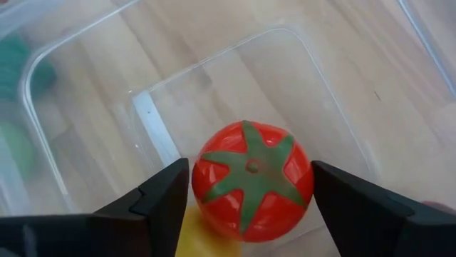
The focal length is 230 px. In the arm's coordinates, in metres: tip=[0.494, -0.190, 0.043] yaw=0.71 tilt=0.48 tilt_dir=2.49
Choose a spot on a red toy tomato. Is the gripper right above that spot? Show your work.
Red toy tomato: at (252, 177)
Spot straight below the gripper: (248, 170)
Offset right in the image ≈ 0.002 m
Offset up in the image ≈ -0.002 m
Image right, in the arm's axes = (cos(yaw), sin(yaw)) = (cos(0.71), sin(0.71)) = (0.758, 0.652)
Image up, in the arm's axes = (-sin(yaw), cos(yaw)) = (-0.652, 0.758)
Move = offset right * image right + offset up * image up = 0.002 * (0.758, 0.652) + (-0.002) * (-0.652, 0.758) = (0.003, 0.000) m
Goal = tip + move = (0.494, -0.190) + (0.003, 0.000) = (0.497, -0.190) m
Length of the move = sqrt(0.003^2 + 0.000^2) = 0.003 m
Lined up (within 0.02 m)? 0.003 < 0.02, so yes
